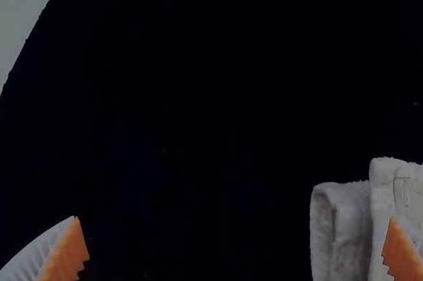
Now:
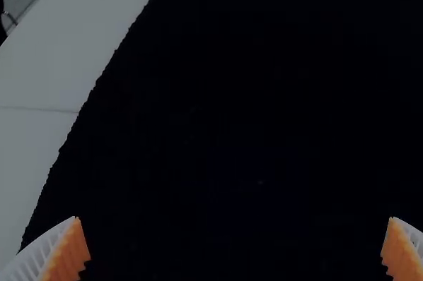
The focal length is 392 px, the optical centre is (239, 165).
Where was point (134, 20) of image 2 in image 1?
[46, 6]
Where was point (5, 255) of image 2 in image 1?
out of view
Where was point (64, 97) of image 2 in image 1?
out of view
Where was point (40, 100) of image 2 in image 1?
out of view
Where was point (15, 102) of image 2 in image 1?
out of view
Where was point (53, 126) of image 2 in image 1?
out of view
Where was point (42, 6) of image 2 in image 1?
out of view
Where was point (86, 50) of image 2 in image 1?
[3, 45]
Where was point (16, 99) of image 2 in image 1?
out of view
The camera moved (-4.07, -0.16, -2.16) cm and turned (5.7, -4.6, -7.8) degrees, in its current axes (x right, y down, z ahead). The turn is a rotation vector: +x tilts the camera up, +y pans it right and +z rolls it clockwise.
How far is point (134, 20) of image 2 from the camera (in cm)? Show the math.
In image 1: (46, 6)
Lens distortion: too large to triangulate
Depth ≈ 37.6 cm
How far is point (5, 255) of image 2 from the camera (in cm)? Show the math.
In image 1: out of view, so can't triangulate
Depth ≈ 22.5 cm
